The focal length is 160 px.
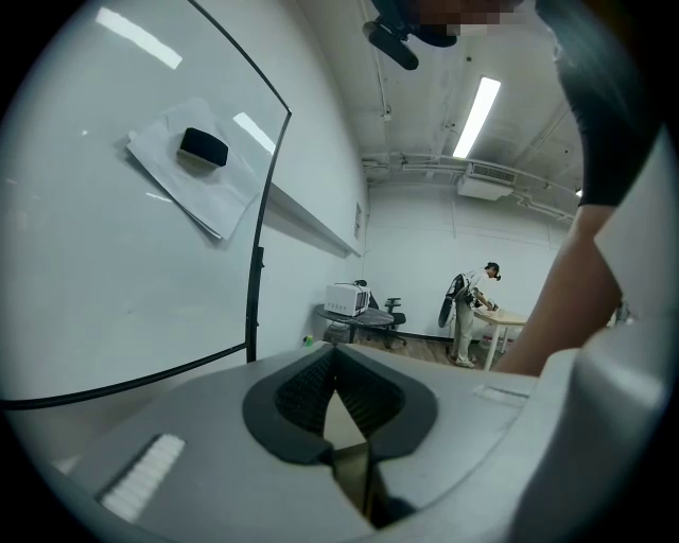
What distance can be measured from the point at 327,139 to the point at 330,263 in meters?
1.350

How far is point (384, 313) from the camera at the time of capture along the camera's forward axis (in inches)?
65.83

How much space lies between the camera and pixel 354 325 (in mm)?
1238

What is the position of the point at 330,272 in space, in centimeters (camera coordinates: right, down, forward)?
(-9.8, 2.6, 203.2)

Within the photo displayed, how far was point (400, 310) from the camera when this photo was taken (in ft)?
9.846

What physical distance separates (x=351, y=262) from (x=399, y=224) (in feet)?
4.293

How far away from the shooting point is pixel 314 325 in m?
1.730

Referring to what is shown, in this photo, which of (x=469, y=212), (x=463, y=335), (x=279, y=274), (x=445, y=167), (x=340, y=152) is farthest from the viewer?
(x=469, y=212)

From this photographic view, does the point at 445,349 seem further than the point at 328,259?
Yes

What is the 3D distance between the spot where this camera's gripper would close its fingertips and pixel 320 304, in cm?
171.3

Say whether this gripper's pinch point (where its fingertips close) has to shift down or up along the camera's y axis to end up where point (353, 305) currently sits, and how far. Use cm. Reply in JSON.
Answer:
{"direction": "down", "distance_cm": 26.0}

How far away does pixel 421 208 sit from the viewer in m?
2.974

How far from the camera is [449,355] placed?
2184mm

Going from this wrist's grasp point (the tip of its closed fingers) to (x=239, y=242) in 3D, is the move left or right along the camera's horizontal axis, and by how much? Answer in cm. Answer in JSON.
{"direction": "left", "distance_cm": 28.8}

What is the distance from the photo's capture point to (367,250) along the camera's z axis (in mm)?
3257

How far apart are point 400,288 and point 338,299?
6.578 ft

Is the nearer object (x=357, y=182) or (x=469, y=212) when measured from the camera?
(x=357, y=182)

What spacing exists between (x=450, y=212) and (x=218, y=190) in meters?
3.724

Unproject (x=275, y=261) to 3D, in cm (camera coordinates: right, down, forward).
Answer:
(-41.8, -5.7, 102.6)

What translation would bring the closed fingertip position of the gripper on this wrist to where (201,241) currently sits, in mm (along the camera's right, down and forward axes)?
(-324, -120, 191)

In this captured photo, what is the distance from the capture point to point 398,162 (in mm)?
2466

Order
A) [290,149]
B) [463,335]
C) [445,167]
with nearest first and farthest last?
[290,149] → [463,335] → [445,167]

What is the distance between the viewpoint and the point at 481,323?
2.470m

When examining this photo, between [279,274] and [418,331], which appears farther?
[418,331]

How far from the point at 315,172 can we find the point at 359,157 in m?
1.799

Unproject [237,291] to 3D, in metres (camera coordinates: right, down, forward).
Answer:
(-0.294, 0.062, 0.421)

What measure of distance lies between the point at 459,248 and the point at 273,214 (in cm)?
334.3
